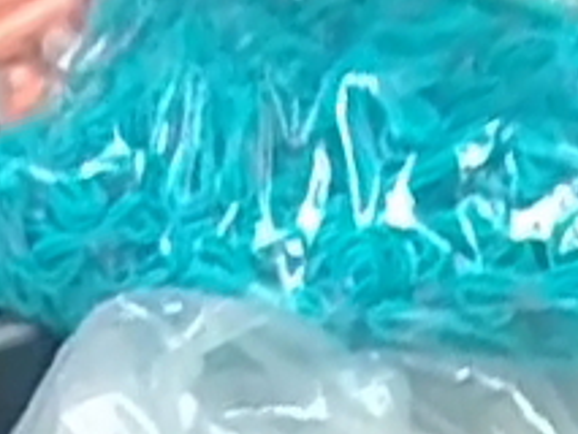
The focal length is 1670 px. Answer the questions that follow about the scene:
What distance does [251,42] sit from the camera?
1.930 ft

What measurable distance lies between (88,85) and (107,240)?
5.8 cm

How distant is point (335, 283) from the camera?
0.53 metres

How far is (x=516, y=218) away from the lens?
0.52 meters

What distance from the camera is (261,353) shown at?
1.684 ft

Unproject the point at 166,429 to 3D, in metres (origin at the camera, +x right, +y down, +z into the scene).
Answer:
(-0.031, 0.054, 0.422)

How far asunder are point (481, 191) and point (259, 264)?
2.92 inches

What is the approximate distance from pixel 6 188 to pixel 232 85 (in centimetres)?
8.6

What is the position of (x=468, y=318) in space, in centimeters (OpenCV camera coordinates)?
(5.5, 3.2, 52.5)

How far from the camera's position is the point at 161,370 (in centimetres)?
44.2

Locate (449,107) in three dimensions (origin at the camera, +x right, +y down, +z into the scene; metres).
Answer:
(0.053, -0.037, 0.560)

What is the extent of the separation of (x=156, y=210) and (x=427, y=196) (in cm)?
8.6

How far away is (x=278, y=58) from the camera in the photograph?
585mm

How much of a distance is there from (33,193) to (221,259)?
6.4 centimetres

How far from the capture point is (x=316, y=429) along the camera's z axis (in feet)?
1.55

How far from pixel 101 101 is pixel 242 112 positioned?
0.155 ft

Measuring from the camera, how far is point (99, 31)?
0.57 meters

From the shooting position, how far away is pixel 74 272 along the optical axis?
0.54m
